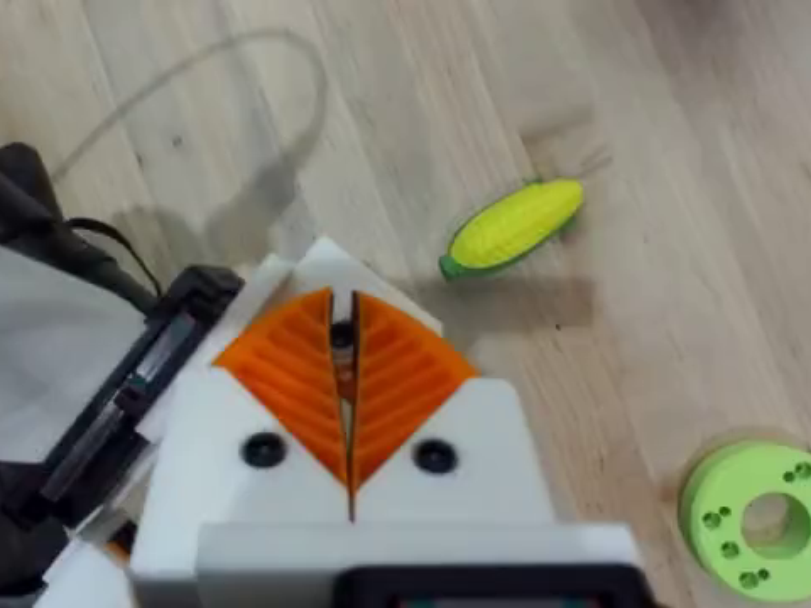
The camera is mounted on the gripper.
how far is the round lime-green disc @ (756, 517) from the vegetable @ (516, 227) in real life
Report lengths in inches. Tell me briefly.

Measured point to point, the vegetable @ (516, 227) and the round lime-green disc @ (756, 517) are 8.9 inches apart.

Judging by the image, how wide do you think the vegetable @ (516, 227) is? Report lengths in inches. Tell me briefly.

Measured across, the vegetable @ (516, 227) comes to 1.3 inches.

